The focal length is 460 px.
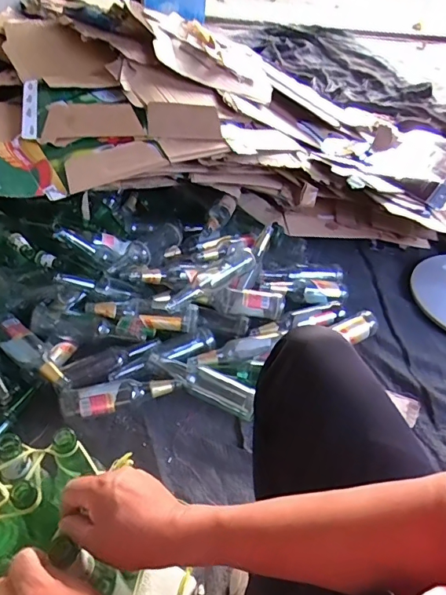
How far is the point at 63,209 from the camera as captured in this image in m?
1.10

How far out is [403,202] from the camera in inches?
53.04

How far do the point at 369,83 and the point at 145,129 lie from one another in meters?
1.75

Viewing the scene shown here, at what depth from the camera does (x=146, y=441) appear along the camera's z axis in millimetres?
959

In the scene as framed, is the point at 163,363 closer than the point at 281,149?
Yes

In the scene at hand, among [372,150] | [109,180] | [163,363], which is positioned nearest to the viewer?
[163,363]

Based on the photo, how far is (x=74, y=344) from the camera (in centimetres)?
106.7

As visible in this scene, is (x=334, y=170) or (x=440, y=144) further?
(x=440, y=144)

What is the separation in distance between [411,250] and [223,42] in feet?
2.95

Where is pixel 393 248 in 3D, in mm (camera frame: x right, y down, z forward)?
(539, -155, 1447)

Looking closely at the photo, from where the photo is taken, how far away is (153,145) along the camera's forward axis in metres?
1.14

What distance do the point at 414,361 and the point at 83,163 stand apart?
0.93 m

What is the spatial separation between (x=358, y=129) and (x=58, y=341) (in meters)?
1.29

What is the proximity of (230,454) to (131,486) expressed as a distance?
1.662 ft

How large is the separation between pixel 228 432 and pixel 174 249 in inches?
19.95

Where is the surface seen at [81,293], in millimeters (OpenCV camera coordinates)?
(-337, -8, 1090)

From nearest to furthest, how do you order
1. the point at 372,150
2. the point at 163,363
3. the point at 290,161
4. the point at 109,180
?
the point at 163,363, the point at 109,180, the point at 290,161, the point at 372,150

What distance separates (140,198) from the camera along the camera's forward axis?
4.367ft

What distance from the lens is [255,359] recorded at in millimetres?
1052

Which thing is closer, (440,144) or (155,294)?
(155,294)

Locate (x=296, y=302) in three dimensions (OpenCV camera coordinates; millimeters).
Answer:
(194, 14, 1213)

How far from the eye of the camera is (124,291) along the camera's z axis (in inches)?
43.51

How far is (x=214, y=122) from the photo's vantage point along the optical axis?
1.24 metres
